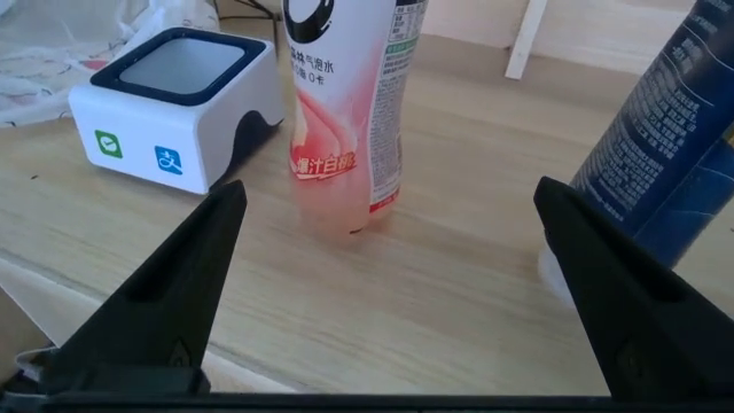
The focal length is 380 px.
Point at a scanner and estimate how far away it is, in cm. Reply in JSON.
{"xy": [172, 109], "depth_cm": 21.8}
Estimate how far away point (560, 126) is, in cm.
37.5
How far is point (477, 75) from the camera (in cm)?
45.2
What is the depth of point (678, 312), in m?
0.072
